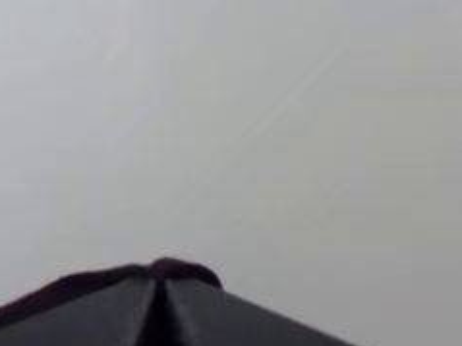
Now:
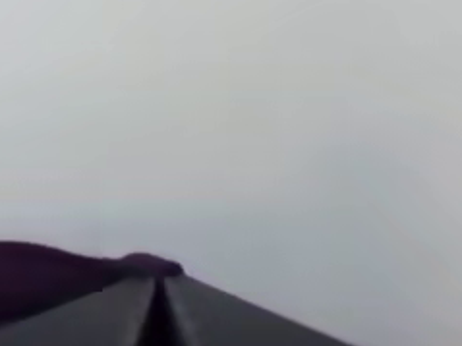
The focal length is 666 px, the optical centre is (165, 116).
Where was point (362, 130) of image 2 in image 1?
[339, 284]
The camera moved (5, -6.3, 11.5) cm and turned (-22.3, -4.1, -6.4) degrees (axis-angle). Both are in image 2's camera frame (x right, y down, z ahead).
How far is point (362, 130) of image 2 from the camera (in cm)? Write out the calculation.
Match in image 1: (339, 284)
Lens distortion: too large to triangulate
Estimated depth: about 43.2 cm
